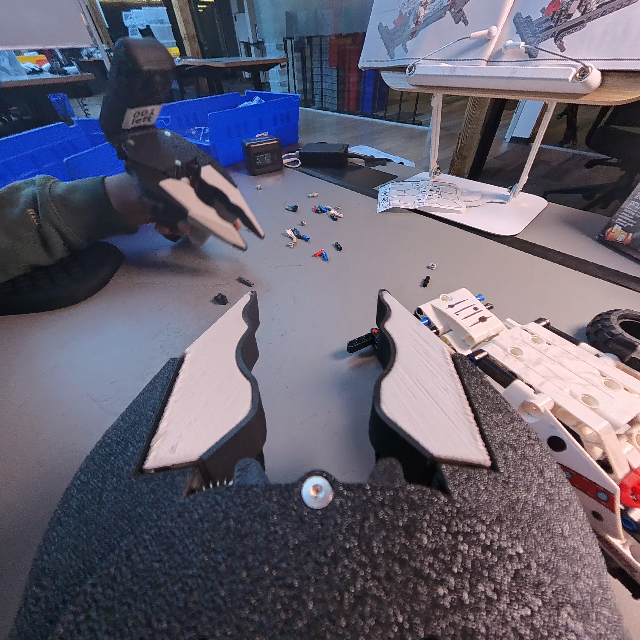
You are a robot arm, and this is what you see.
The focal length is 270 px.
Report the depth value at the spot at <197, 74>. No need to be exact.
Seen from the camera, the spot at <197, 74> lies at a depth of 291 centimetres.

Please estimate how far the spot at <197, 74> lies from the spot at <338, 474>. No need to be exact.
The real-world distance between the spot at <197, 74> and the spot at <338, 474> is approximately 411 centimetres.

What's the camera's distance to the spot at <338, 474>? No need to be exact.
Measured from the camera, the spot at <338, 474> is 17 centimetres away.

